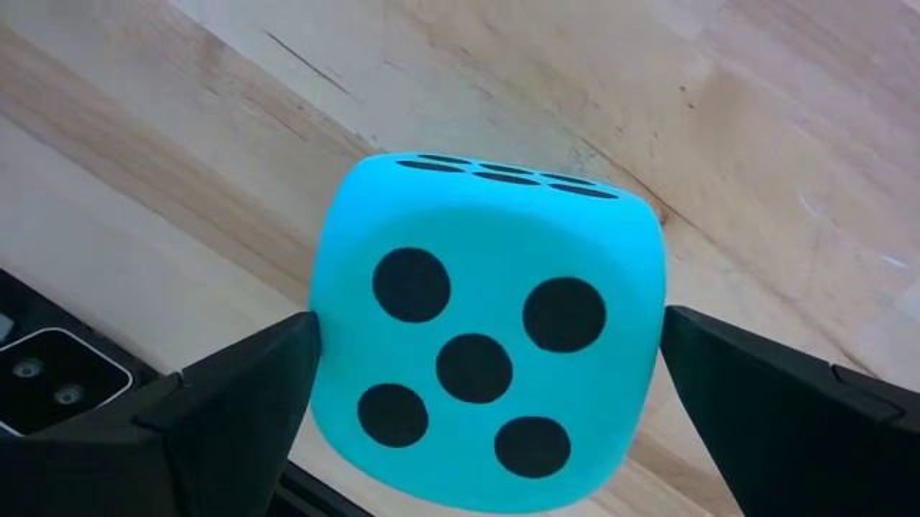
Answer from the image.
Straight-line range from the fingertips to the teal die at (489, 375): 1.0 centimeters.
